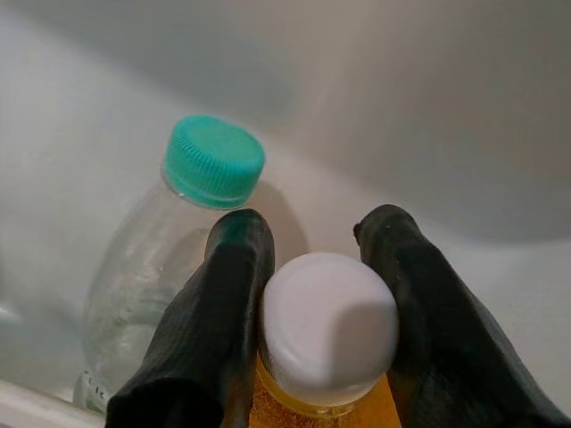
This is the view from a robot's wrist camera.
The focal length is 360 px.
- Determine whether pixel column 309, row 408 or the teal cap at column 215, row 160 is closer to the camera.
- Pixel column 309, row 408
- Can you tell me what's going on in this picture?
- Two dark gripper fingers are positioned around a white-capped container with orange-brown contents, next to a clear bottle with a teal cap, against a pale background.
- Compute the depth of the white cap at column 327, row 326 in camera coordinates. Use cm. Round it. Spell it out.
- Seven centimetres
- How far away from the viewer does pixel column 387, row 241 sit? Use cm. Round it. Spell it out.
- Eight centimetres
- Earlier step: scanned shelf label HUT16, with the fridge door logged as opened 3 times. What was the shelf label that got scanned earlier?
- The scanned shelf label was HUT16.
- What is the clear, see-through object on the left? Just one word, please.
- Bottle
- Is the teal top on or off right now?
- The teal top is on, so it's closed.
